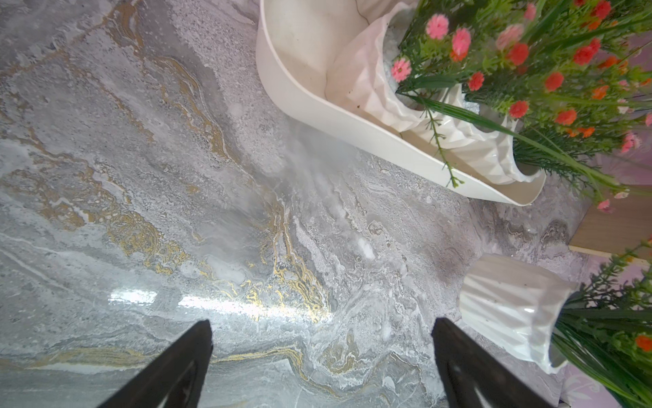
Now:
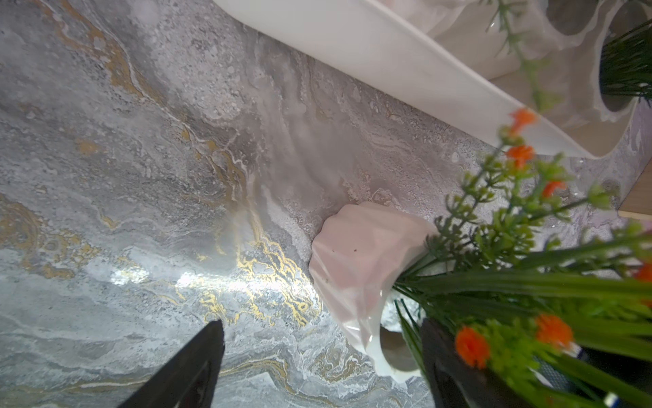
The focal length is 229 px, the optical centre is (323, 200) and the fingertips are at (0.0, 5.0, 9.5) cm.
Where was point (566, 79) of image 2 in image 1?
[495, 155]
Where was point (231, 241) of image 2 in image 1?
[270, 254]
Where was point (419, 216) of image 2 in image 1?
[402, 242]
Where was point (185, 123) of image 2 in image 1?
[250, 174]
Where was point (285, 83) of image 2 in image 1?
[312, 149]
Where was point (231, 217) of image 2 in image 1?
[272, 237]
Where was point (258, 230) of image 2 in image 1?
[289, 247]
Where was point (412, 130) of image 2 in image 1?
[396, 179]
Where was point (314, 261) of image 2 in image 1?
[325, 272]
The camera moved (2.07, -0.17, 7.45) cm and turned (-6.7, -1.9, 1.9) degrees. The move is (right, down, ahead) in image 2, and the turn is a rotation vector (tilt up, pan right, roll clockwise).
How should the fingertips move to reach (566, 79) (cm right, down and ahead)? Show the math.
Match in image 1: (495, 155)
Lens distortion: small
Without the rotation = (495, 155) rotated by (6.7, 1.9, -1.9) degrees = (511, 119)
Parallax in x = 511 − 566 = -55 px
Pixels from centre = 511 − 323 = 188 px
Depth = (focal length × move right − pixels from centre × move ahead) ÷ parallax = (229 × 2.07 − 188 × 7.45) ÷ (-55) = (474.03 − 1400.6) ÷ (-55) = -926.57 ÷ (-55) = 16.8 cm
Right of the camera ≈ 17.9 cm
Down from the camera ≈ -8.3 cm
From the fingertips = (right, down, depth) − fingertips = (17.9, -8.3, 16.8) − (0.0, 5.0, 9.5) = (17.9, -13.3, 7.3) cm
If I closed now, would that point be between the fingertips? no
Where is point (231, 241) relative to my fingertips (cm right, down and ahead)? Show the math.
Match in image 1: (270, 254)
Lens distortion: small
Without the rotation = (270, 254) rotated by (6.7, 1.9, -1.9) degrees = (280, 228)
Parallax in x = 280 − 231 = 49 px
Pixels from centre = 280 − 323 = -43 px
Depth = (focal length × move right − pixels from centre × move ahead) ÷ parallax = (229 × 2.07 − (-43) × 7.45) ÷ 49 = (474.03 − (-320.35)) ÷ 49 = 794.38 ÷ 49 = 16.2 cm
Right of the camera ≈ -6.5 cm
Down from the camera ≈ 2.7 cm
From the fingertips = (right, down, depth) − fingertips = (-6.5, 2.7, 16.2) − (0.0, 5.0, 9.5) = (-6.5, -2.3, 6.7) cm
If I closed now, would that point be between the fingertips? no
